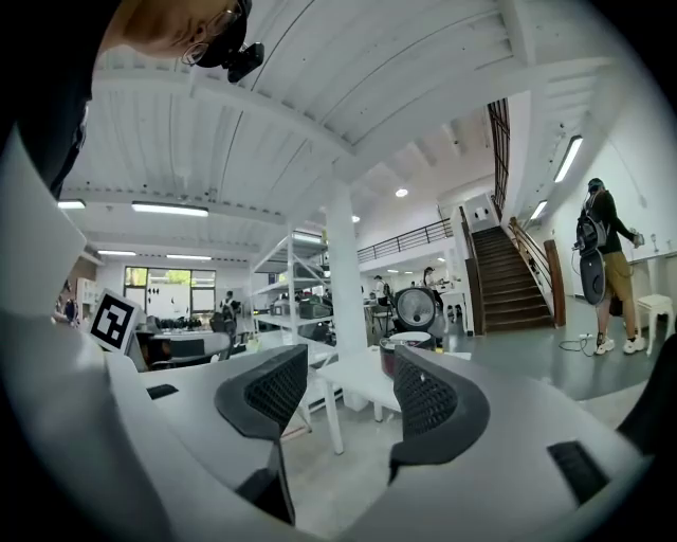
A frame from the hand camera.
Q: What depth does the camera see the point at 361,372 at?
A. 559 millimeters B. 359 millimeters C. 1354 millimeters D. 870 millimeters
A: D
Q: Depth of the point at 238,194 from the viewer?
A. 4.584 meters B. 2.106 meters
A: B
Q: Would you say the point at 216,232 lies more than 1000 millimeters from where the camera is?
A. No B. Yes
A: B
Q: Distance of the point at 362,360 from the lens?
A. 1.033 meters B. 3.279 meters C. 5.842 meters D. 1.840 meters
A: A
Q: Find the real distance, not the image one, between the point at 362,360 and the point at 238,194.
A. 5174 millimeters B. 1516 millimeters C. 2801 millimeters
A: C
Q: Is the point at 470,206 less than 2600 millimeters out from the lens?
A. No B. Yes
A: A
